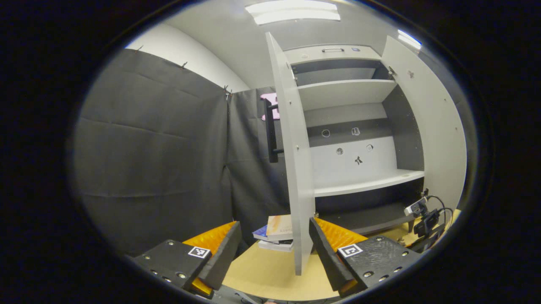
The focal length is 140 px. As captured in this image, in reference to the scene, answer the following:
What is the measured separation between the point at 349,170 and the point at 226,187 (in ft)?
3.063

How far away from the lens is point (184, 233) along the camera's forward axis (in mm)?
599

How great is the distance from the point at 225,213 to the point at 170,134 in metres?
0.803

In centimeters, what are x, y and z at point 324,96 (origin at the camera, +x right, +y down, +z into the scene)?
(25.1, -32.0, 55.6)

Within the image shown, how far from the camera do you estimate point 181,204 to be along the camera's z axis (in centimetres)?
66.2

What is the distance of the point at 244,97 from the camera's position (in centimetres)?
121.2

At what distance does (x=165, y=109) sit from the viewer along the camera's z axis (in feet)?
2.066

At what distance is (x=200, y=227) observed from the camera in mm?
729

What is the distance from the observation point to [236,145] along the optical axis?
114.1cm

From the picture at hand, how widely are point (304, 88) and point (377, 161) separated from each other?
1.797 feet

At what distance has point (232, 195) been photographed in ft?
3.624

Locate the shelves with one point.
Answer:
(364, 184)

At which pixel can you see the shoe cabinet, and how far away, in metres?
(355, 126), 0.620 metres

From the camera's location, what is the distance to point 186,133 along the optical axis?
31.44 inches

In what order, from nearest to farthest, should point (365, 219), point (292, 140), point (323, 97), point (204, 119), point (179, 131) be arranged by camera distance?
point (292, 140), point (365, 219), point (323, 97), point (179, 131), point (204, 119)

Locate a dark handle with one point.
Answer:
(271, 131)

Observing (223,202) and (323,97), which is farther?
(223,202)

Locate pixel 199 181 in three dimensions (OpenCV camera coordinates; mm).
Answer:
(-507, 214, 838)

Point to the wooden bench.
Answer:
(270, 278)

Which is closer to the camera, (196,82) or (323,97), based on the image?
(323,97)

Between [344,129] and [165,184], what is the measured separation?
1.069 meters
